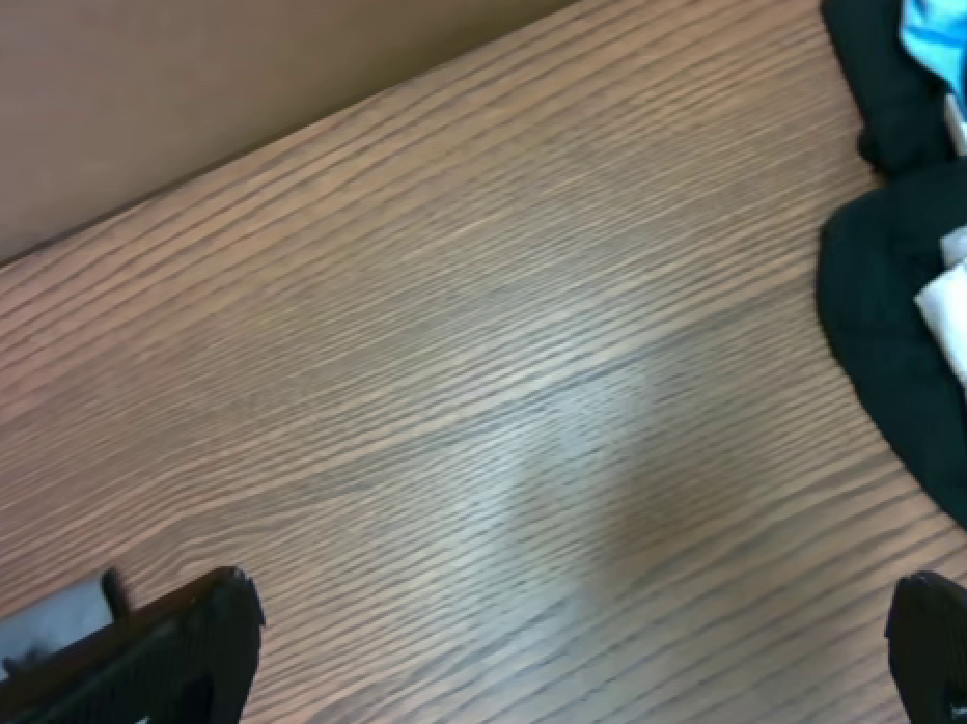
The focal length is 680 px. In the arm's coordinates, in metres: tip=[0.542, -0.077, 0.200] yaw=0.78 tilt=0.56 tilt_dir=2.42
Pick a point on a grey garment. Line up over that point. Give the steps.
Grey garment: pixel (28, 635)
Where the gripper would land: (594, 499)
Error right in the image ≈ -0.260 m
Error up in the image ≈ -0.066 m
Image right, in the arm's axes = (cos(yaw), sin(yaw)) = (cos(0.78), sin(0.78)) = (0.711, 0.703)
Image up, in the arm's axes = (-sin(yaw), cos(yaw)) = (-0.703, 0.711)
Move = error right × image right + error up × image up = -0.260 × (0.711, 0.703) + (-0.066) × (-0.703, 0.711) = (-0.138, -0.230) m
New position = tip + move = (0.542, -0.077) + (-0.138, -0.230) = (0.404, -0.307) m
Distance to move = √((-0.138)² + (-0.230)²) = 0.268 m
Lined up before moving (within 0.02 m)? 0.268 ≥ 0.02, so no
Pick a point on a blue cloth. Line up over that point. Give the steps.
Blue cloth: pixel (932, 30)
Where the gripper would land: (594, 499)
Error right in the image ≈ 0.144 m
Error up in the image ≈ 0.199 m
Image right, in the arm's axes = (cos(yaw), sin(yaw)) = (cos(0.78), sin(0.78)) = (0.711, 0.703)
Image up, in the arm's axes = (-sin(yaw), cos(yaw)) = (-0.703, 0.711)
Move = error right × image right + error up × image up = 0.144 × (0.711, 0.703) + 0.199 × (-0.703, 0.711) = (-0.038, 0.243) m
New position = tip + move = (0.542, -0.077) + (-0.038, 0.243) = (0.504, 0.166) m
Distance to move = √((-0.038)² + 0.243²) = 0.246 m
Lined up before moving (within 0.02 m)? 0.246 ≥ 0.02, so no
